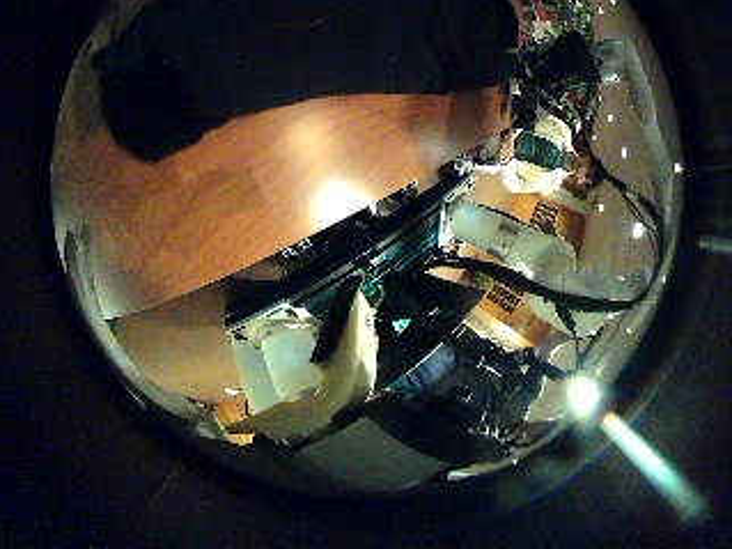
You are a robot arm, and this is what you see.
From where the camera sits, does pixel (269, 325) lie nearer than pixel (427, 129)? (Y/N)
N

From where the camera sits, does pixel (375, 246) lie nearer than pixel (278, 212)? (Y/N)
N

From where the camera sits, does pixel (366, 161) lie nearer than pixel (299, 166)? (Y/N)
N

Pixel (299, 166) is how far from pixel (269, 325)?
I'd say 266 mm.

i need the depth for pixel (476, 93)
It's roughly 126 mm from the lens.

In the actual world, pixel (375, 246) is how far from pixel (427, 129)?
205 mm

